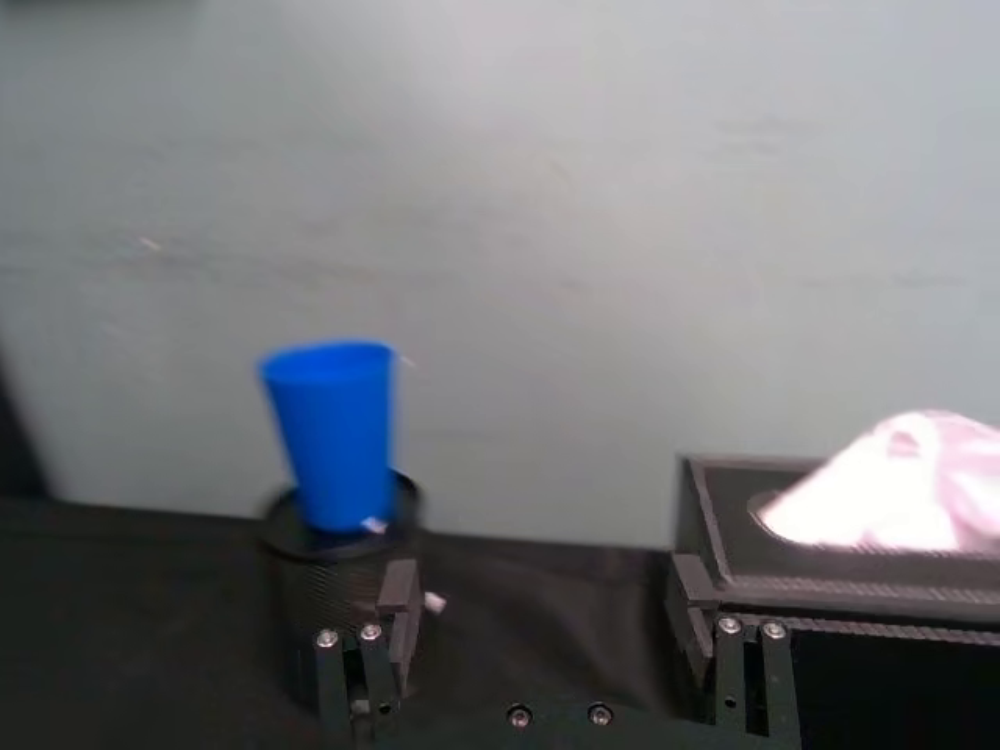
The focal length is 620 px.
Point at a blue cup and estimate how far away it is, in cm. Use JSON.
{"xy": [328, 389], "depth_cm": 26.8}
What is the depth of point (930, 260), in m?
0.570
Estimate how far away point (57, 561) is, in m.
0.445
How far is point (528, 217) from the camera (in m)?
0.633
